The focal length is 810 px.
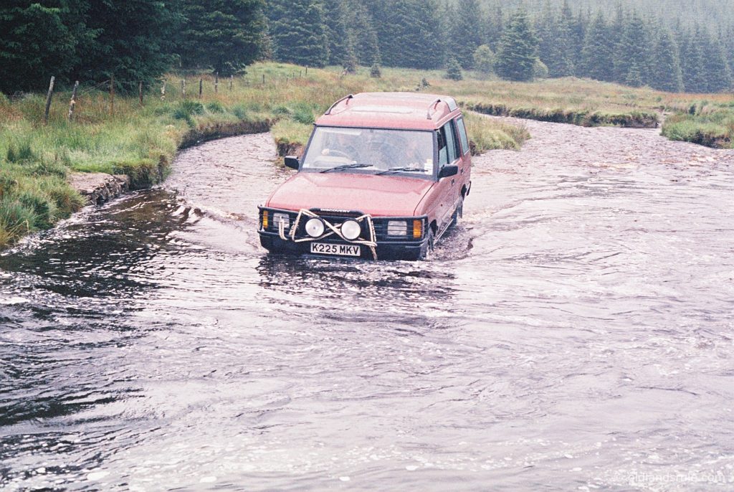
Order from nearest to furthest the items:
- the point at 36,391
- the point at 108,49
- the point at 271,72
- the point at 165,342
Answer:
the point at 36,391 < the point at 165,342 < the point at 108,49 < the point at 271,72

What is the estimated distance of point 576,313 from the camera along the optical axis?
858 cm

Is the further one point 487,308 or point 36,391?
point 487,308

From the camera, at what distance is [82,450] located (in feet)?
16.7

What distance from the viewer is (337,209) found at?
9.51m

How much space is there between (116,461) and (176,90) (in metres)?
33.5

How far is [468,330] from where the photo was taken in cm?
792

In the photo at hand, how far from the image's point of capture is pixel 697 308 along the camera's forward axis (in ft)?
29.1

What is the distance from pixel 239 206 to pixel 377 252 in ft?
19.0

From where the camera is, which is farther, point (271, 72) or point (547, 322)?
point (271, 72)

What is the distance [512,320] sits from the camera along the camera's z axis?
27.2 feet

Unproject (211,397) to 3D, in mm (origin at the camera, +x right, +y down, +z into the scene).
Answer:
(-1170, 1138, 6055)

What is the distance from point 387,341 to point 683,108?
52.0 m

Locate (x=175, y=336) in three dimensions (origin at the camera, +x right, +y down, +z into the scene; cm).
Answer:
(-176, 84, 743)

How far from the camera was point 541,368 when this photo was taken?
6.89m

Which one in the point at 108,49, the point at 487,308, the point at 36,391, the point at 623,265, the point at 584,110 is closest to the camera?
the point at 36,391

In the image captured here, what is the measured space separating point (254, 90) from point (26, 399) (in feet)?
126

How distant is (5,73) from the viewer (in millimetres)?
23984

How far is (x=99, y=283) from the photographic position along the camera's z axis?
9242 millimetres

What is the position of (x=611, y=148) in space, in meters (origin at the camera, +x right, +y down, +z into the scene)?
(8.99, -3.60, 29.64)

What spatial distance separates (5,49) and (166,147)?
7.39m

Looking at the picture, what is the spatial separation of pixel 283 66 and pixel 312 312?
64595 millimetres

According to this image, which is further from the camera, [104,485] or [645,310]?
[645,310]
